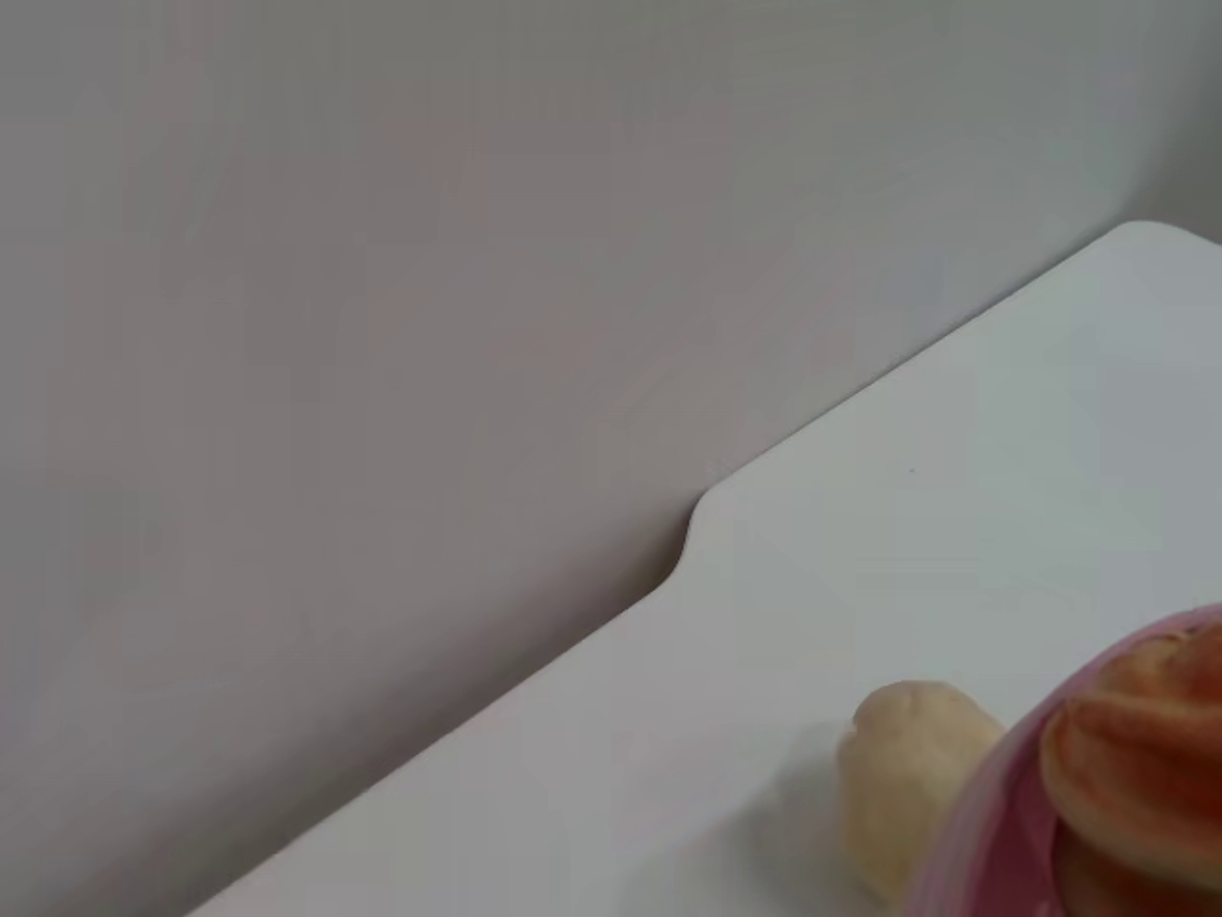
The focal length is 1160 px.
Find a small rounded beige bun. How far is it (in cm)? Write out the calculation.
Pixel: (915, 782)
Edges: (847, 857), (952, 686)
Size in the image = √((952 − 847)² + (857 − 686)²) = 201 px
Physical size ≈ 5.7 cm
Distance from the camera = focal length × physical size / size in the image = 1160 × 5.7 / 201 = 32.9 cm
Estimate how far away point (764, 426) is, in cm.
47.8
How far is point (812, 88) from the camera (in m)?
0.371
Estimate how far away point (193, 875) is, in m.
0.356
